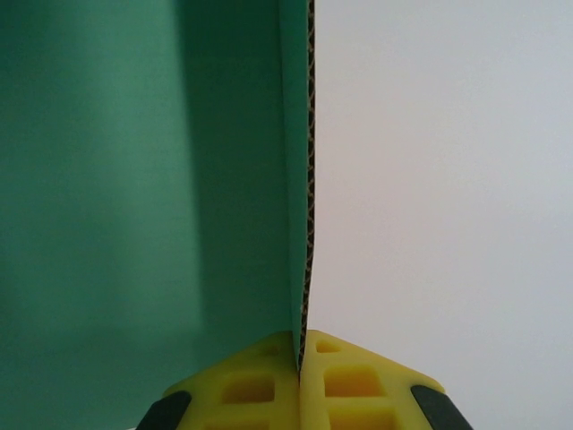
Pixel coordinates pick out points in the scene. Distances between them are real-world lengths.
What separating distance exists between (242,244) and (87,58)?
58 millimetres

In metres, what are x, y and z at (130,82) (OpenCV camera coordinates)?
(-0.037, -0.031, 0.082)

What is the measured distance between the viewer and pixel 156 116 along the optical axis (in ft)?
0.279

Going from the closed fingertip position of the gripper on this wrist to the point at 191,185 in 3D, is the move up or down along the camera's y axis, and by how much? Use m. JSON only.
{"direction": "up", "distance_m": 0.043}

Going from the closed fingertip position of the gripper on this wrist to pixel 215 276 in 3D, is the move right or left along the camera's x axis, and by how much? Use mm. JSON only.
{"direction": "left", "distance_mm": 22}

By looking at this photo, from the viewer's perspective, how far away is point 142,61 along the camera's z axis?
0.265 feet

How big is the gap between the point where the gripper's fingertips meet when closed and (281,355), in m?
0.017

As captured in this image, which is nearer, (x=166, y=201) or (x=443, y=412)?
(x=443, y=412)

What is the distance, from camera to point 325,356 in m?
0.075

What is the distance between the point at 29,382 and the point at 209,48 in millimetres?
106

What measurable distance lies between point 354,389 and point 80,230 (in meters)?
0.078

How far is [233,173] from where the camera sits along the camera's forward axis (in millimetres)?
91

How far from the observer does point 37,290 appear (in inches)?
3.71

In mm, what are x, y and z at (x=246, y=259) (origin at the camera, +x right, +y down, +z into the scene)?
(-12, 13, 98)

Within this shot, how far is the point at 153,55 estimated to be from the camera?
0.080 metres

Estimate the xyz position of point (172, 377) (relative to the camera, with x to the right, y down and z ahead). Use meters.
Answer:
(-0.036, 0.051, 0.108)

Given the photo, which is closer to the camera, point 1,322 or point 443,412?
point 443,412

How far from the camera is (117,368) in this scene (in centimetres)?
10.5

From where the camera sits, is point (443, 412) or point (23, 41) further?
point (23, 41)

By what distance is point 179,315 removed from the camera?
3.97 inches

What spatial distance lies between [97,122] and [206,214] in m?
0.034

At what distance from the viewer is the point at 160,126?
8.6 centimetres

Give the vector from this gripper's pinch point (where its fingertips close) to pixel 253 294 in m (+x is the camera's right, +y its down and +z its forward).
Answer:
(-0.011, -0.012, 0.008)

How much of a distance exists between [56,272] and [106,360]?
0.100 ft
